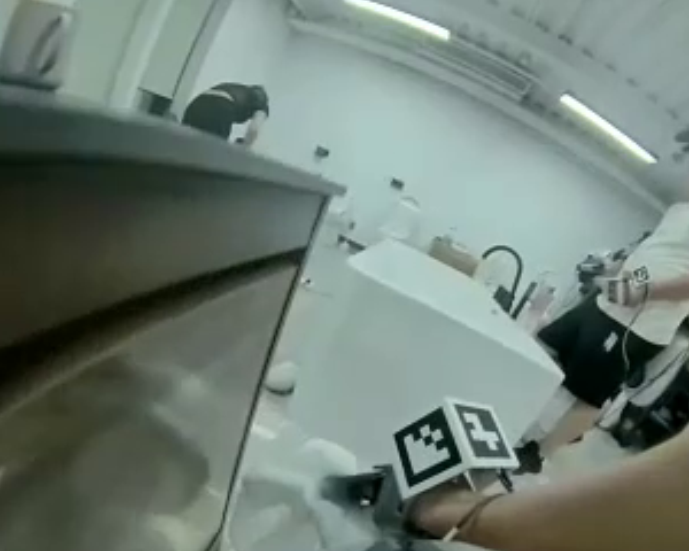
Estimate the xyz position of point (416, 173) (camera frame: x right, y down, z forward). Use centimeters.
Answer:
(93.3, -139.4, 468.1)

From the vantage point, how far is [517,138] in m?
4.287

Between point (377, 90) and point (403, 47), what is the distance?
64.6 centimetres

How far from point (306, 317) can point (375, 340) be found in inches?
43.86

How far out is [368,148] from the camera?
4.776 meters

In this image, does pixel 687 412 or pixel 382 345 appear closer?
pixel 382 345

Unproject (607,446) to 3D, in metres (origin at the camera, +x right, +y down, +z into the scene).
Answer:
(2.166, 1.315, 2.107)

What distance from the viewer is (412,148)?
4643 millimetres

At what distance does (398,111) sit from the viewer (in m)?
4.605

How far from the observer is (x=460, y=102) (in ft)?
14.389

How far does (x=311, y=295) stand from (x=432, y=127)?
3232mm

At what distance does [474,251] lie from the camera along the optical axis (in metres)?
4.651

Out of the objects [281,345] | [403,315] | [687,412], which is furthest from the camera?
[687,412]

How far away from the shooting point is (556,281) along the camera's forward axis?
4383mm

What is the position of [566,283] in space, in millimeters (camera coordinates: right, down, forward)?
(3089, -18, 4345)

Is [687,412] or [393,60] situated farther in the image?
[393,60]

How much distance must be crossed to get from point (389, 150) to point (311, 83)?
4.719 ft

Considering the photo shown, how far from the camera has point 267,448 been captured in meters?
0.975

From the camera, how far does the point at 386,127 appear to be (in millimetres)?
4675

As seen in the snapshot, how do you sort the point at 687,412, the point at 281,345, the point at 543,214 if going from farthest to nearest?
1. the point at 543,214
2. the point at 687,412
3. the point at 281,345

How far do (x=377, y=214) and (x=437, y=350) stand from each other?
4.062 metres

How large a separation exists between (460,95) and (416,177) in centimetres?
123.8

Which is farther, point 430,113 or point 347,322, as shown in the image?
point 430,113
